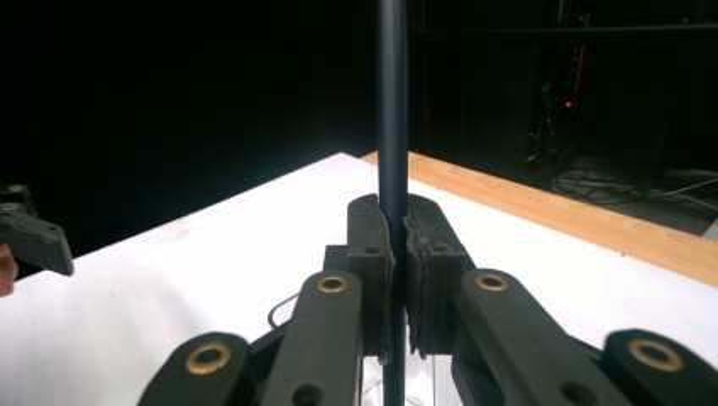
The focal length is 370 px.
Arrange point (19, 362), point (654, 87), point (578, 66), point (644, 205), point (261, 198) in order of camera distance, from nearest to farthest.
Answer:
point (19, 362)
point (261, 198)
point (654, 87)
point (644, 205)
point (578, 66)

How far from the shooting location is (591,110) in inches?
66.77

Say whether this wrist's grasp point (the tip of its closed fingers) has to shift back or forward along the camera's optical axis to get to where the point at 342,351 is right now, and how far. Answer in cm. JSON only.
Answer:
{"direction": "back", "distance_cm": 6.1}

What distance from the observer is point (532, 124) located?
5.020 feet

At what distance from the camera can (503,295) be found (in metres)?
0.064

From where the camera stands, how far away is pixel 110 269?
37.9cm

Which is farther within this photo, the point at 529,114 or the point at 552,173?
the point at 552,173

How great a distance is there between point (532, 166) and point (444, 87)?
540mm

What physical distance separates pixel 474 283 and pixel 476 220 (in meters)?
0.334

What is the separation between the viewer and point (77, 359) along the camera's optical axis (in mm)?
280

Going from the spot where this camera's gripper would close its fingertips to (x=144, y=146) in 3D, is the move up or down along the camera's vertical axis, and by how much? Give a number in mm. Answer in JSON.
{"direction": "up", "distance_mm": 125}

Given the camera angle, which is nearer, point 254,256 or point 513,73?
point 254,256

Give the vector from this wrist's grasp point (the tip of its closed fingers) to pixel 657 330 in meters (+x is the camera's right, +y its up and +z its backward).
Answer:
(0.191, -0.079, -0.131)

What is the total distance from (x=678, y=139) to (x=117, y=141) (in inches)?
71.73

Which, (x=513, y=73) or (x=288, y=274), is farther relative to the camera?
(x=513, y=73)

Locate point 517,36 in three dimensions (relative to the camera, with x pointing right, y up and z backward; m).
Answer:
(0.455, 0.478, -1.047)

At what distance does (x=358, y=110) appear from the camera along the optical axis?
3.875 feet

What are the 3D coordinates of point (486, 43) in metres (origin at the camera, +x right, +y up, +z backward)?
(0.397, 0.494, -1.132)

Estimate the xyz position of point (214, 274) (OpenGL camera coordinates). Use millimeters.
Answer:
(-139, -69, -353)

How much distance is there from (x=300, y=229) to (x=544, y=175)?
62.88 inches

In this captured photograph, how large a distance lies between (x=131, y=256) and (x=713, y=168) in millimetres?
1894

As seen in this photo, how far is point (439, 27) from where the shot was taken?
1410 millimetres

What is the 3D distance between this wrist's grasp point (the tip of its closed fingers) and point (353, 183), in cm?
38.9

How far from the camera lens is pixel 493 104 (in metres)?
1.489

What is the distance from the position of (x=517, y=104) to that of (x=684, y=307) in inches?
52.93

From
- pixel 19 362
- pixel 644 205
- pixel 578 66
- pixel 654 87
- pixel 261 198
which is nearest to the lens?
pixel 19 362

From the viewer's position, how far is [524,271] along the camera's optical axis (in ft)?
1.014
